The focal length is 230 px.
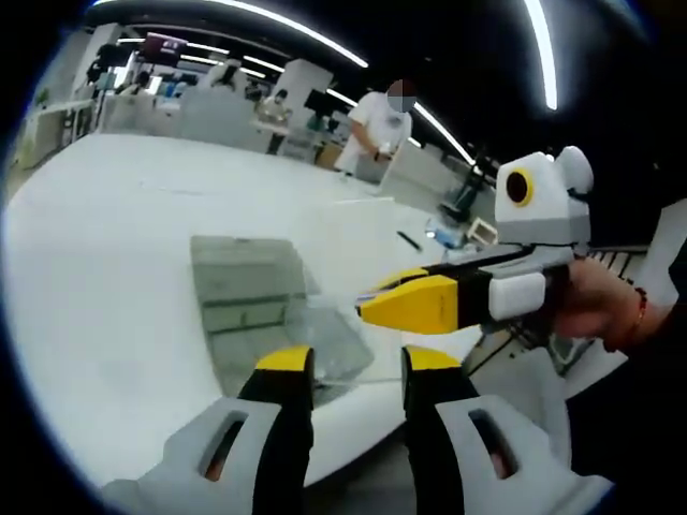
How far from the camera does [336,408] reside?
20.3 cm

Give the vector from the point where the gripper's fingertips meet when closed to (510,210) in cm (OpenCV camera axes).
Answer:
(12.0, -7.9, 1.5)

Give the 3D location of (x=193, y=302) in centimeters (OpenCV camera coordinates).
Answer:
(-19.9, 6.6, 22.9)

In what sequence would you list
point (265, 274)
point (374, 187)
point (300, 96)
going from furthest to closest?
point (300, 96), point (374, 187), point (265, 274)

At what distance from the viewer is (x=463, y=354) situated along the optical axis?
369mm

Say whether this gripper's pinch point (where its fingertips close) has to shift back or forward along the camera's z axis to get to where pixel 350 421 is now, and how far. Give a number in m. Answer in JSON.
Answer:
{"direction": "forward", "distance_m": 0.070}

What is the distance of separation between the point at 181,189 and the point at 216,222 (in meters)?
0.17

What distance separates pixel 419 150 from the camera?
46.05 inches

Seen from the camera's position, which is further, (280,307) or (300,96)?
(300,96)

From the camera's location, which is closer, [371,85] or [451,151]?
[371,85]

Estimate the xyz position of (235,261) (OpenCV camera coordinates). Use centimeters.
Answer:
(-17.1, 1.8, 30.2)

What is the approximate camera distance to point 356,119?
4.577ft

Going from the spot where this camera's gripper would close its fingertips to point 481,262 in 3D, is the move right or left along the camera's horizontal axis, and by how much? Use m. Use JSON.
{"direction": "right", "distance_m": 0.095}

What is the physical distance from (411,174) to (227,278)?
121.4 cm

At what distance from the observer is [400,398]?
0.24m

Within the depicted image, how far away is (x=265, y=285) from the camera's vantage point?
29.1cm

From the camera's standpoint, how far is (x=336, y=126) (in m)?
4.06

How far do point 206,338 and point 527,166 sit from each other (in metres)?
0.34

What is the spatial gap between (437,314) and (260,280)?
0.846 ft

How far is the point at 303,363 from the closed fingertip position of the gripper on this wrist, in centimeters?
4.1

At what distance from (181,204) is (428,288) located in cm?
49.7

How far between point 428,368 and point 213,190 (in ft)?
1.95

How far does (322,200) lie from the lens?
78.5cm

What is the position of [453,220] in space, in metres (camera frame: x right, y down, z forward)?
(0.871, -0.247, 1.828)

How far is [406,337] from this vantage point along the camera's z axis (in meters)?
0.35

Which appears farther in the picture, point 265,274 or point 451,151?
point 451,151

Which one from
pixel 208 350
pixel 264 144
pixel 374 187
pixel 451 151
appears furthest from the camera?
pixel 451 151
